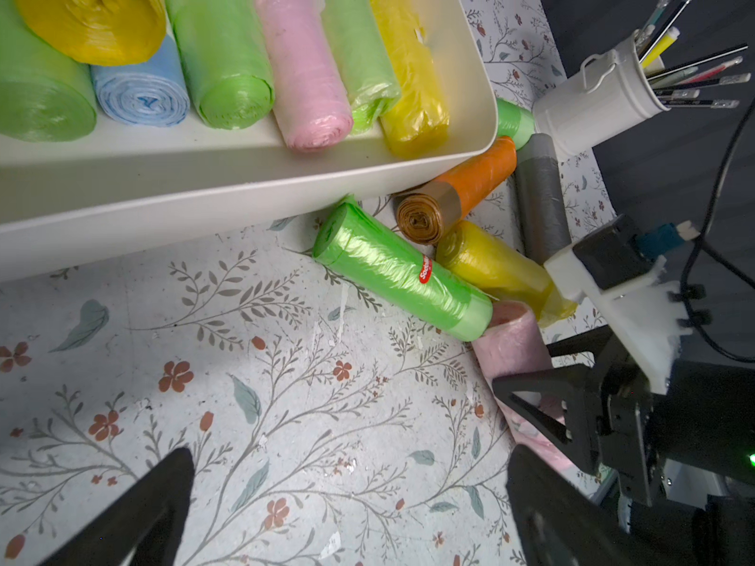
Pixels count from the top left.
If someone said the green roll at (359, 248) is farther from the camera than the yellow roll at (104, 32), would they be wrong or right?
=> Right
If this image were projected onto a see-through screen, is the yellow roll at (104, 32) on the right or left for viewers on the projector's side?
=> Left
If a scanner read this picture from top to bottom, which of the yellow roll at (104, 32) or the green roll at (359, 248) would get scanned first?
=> The yellow roll
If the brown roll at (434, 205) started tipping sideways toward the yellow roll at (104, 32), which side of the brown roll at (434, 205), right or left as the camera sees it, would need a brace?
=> Left
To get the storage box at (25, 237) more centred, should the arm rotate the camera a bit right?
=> No
